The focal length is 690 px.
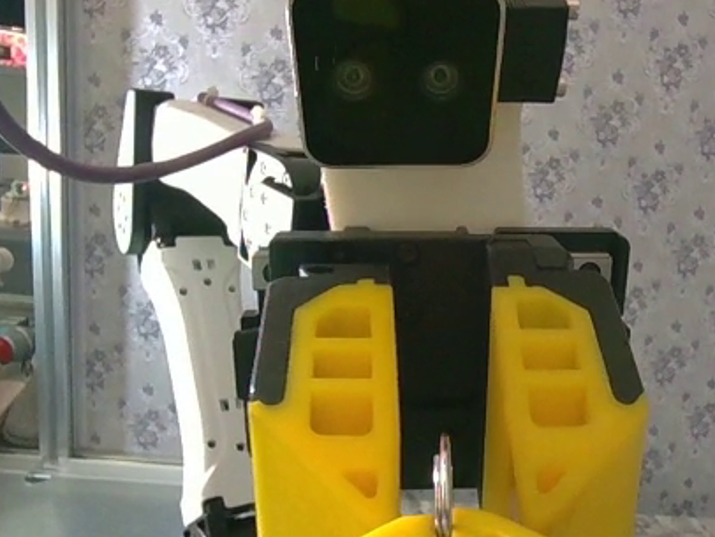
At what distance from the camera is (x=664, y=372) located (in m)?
0.753

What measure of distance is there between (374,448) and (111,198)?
68.1 cm

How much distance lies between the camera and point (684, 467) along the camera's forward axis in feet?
2.550

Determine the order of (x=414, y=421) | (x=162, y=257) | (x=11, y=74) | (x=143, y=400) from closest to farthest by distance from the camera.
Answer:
(x=414, y=421) → (x=162, y=257) → (x=143, y=400) → (x=11, y=74)

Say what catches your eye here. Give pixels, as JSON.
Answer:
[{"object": "key", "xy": [442, 479]}]

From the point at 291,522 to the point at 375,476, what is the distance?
0.017 meters

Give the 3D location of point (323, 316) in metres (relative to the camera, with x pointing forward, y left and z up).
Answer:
(0.138, 0.007, -0.010)

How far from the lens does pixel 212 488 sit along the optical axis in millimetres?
441

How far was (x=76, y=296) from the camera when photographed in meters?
0.759

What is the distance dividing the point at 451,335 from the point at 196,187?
0.980ft

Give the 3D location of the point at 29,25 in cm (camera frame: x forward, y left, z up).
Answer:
(68.2, 30.3, 22.6)

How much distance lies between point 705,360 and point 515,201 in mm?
686

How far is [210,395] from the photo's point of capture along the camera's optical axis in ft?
1.526

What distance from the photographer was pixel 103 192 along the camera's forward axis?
0.736m

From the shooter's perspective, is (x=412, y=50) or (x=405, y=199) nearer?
(x=412, y=50)

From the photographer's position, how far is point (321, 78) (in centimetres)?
15.0

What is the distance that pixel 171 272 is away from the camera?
488 mm
